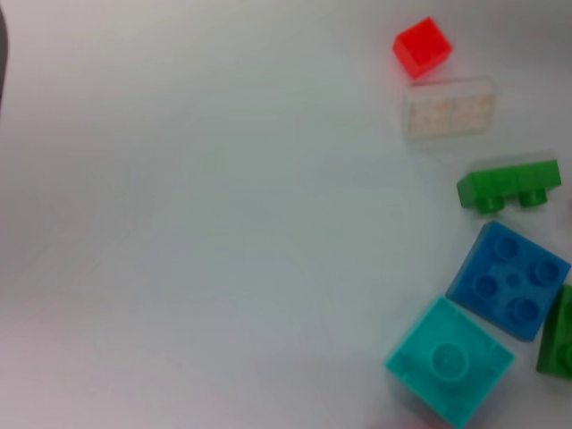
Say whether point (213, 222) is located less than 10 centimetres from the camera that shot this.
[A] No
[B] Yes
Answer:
[A] No
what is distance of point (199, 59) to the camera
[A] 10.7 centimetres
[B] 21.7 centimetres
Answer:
[B] 21.7 centimetres
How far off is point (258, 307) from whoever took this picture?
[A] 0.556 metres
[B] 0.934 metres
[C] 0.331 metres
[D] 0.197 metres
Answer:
[D] 0.197 metres
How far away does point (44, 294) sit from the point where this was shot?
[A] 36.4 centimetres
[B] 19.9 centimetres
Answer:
[B] 19.9 centimetres
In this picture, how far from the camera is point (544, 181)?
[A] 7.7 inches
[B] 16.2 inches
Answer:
[A] 7.7 inches
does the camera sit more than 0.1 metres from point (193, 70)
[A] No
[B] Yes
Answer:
[B] Yes
